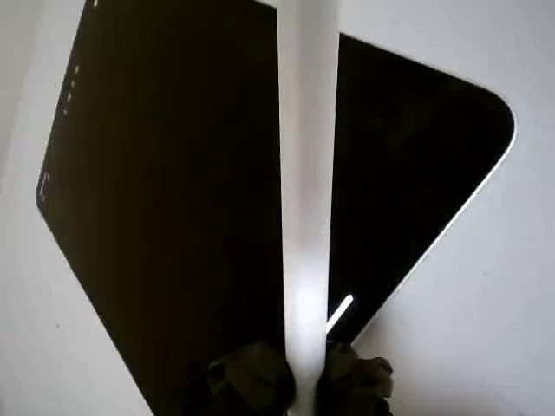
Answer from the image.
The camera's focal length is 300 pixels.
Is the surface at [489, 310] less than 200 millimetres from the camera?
Yes.
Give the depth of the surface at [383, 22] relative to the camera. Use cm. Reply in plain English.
The surface at [383, 22] appears at a camera distance of 12.1 centimetres.
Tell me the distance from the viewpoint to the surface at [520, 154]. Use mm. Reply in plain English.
From the lens, the surface at [520, 154] is about 97 millimetres away.
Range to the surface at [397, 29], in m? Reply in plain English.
The estimated depth of the surface at [397, 29] from the camera is 0.118 metres.
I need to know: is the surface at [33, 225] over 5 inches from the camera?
Yes.
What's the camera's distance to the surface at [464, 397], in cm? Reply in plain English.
In this image, the depth of the surface at [464, 397] is roughly 11.0 centimetres.
